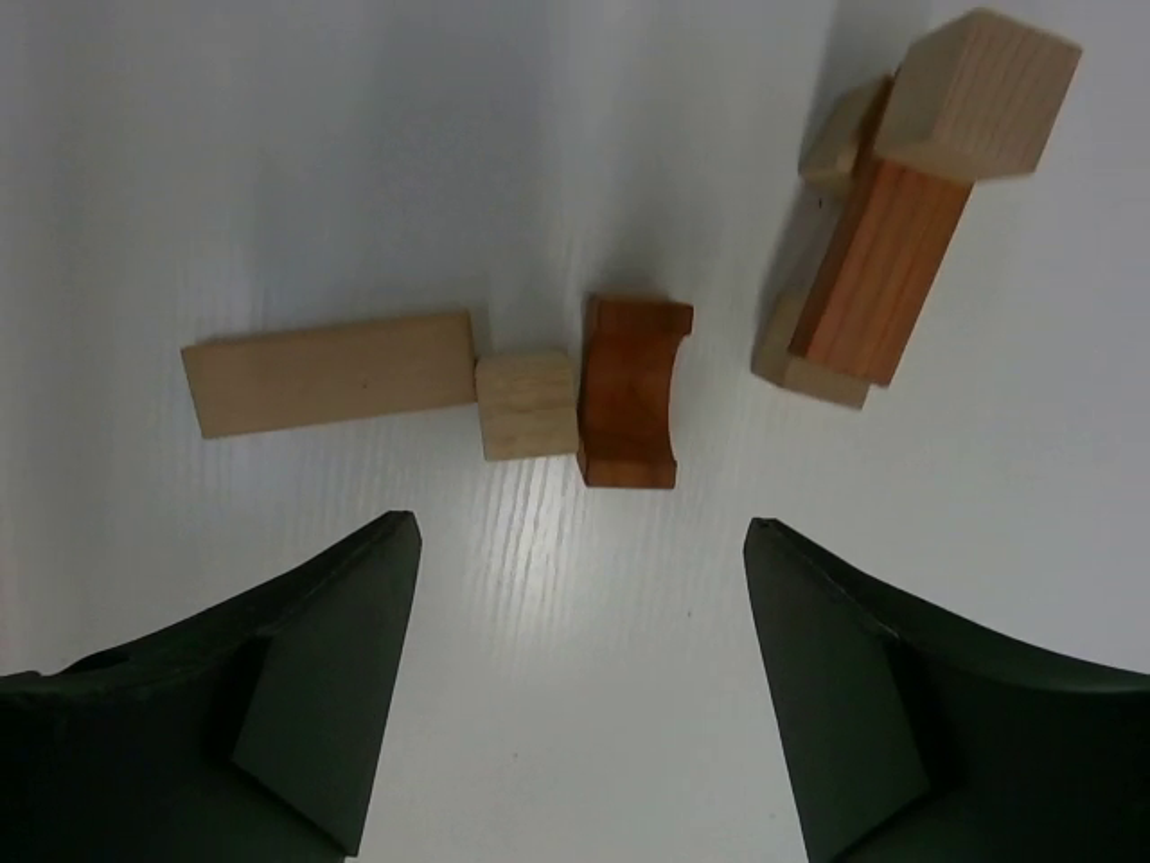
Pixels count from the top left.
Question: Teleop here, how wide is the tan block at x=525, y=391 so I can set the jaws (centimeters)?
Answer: 2.9 cm

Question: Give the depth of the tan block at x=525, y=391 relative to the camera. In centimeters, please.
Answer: 21.6 cm

